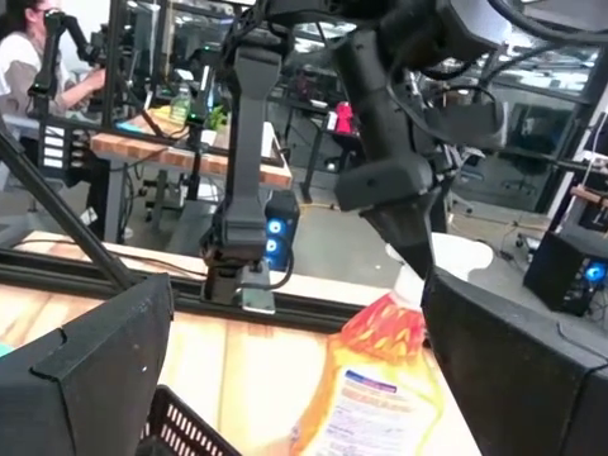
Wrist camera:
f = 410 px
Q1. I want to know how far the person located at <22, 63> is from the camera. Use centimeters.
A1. 161.7

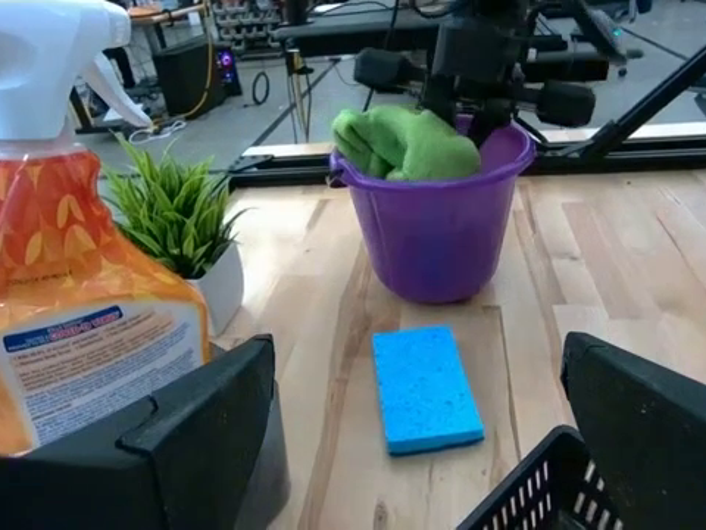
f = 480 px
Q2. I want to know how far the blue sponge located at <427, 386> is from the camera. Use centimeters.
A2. 32.9

